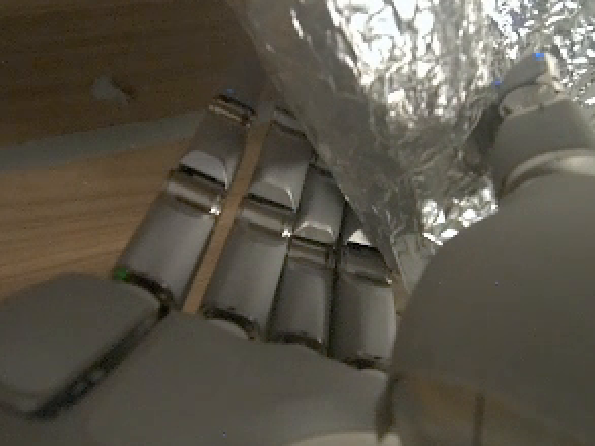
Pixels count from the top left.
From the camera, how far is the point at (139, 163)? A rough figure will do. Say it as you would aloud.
thirty centimetres

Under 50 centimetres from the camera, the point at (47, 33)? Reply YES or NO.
YES

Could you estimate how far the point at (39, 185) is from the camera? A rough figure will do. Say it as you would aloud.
twenty-nine centimetres

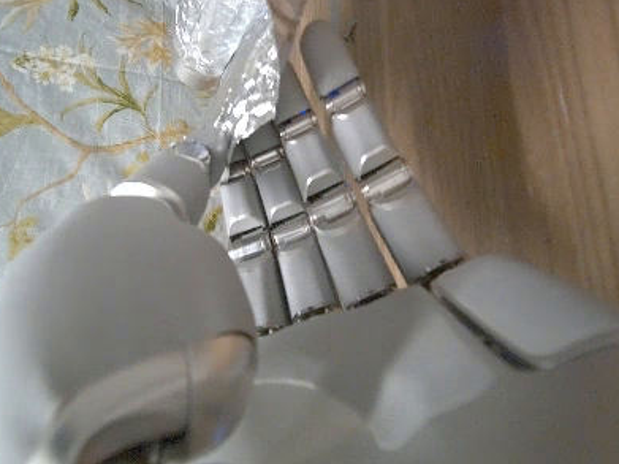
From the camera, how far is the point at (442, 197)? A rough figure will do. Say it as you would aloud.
twenty-three centimetres

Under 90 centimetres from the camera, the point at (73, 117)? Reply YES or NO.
YES

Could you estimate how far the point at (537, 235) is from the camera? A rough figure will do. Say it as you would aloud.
eighteen centimetres

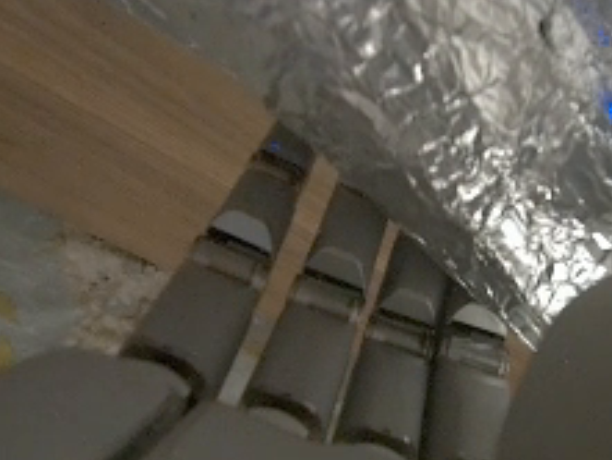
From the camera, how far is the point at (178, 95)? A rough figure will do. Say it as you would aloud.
twenty-nine centimetres

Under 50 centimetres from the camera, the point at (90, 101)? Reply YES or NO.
YES

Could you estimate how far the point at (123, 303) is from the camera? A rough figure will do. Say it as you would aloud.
forty-seven centimetres

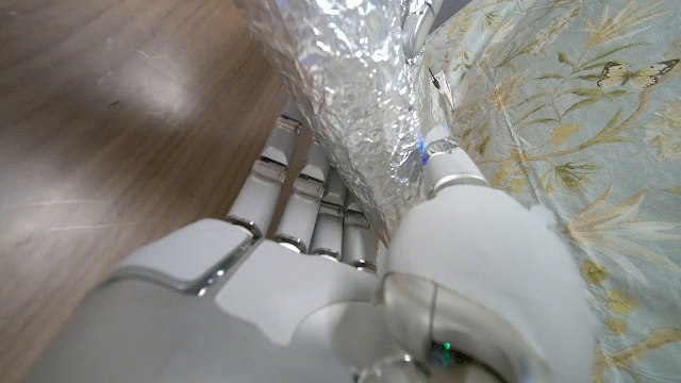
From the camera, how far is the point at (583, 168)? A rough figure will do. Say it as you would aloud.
thirty-nine centimetres

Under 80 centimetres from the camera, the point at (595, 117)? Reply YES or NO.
YES

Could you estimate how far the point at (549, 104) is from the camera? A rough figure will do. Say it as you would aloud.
forty-seven centimetres

